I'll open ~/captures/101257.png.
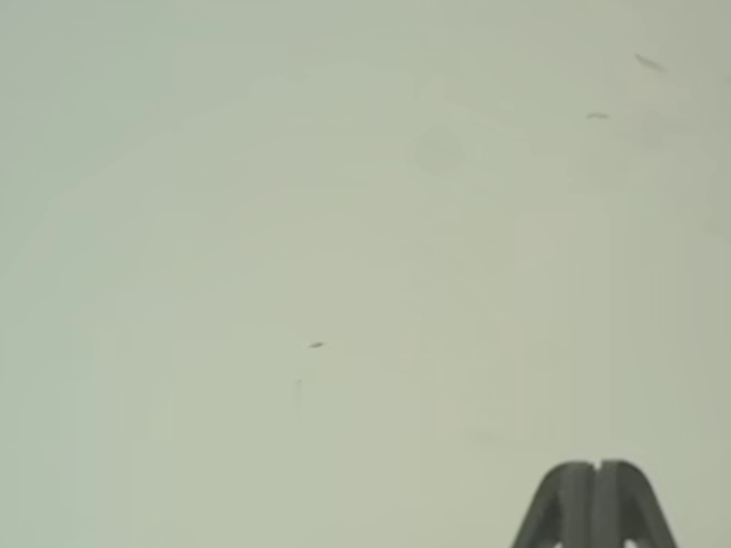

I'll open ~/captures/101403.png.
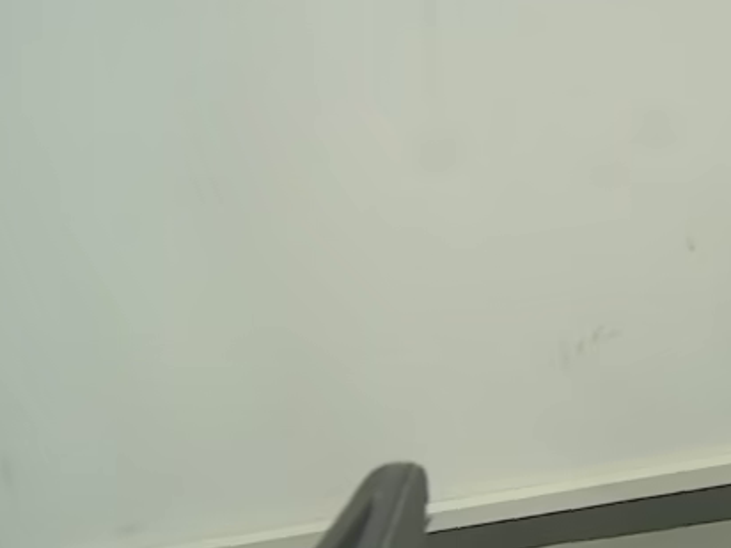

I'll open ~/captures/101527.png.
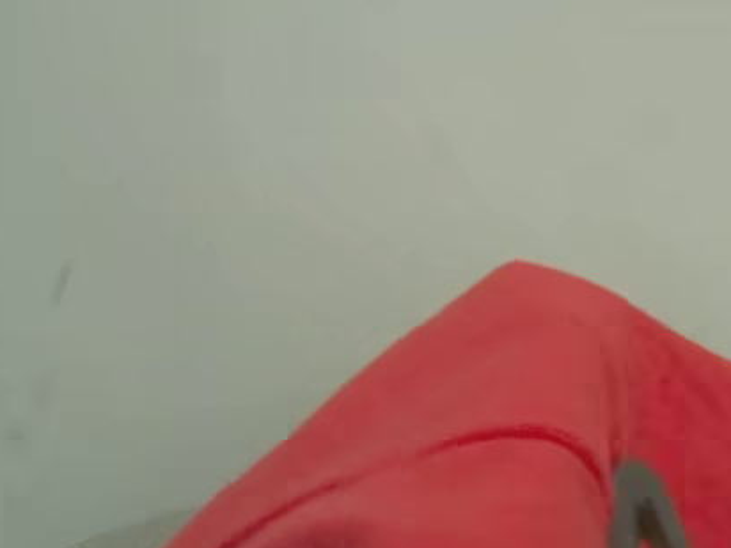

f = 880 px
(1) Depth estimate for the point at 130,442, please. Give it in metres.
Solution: 0.459 m or so.
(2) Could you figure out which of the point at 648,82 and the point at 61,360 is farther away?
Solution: The point at 61,360.
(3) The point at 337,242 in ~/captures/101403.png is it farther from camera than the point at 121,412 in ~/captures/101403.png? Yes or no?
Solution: No.
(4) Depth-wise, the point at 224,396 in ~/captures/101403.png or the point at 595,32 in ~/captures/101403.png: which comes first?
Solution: The point at 595,32 in ~/captures/101403.png is closer to the camera.
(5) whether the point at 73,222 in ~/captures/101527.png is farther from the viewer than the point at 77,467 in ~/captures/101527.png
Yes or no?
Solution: No.
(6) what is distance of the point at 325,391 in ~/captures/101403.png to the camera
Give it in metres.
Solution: 0.788 m.
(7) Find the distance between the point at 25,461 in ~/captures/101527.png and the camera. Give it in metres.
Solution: It's about 0.462 m away.
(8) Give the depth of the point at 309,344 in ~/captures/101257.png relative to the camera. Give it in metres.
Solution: It's about 0.675 m away.
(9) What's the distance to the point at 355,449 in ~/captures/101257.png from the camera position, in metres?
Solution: That's 0.689 m.
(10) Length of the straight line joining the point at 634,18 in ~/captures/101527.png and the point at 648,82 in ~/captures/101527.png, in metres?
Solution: I get 0.027 m.
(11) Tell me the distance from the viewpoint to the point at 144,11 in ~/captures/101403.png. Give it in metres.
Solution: Its depth is about 0.704 m.
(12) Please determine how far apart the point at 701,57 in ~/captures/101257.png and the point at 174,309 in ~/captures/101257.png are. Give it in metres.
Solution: My estimate is 0.408 m.
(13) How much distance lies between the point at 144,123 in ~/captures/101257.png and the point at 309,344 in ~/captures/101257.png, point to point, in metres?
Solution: I get 0.176 m.
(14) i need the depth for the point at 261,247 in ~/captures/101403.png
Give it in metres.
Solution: It's roughly 0.750 m from the lens.
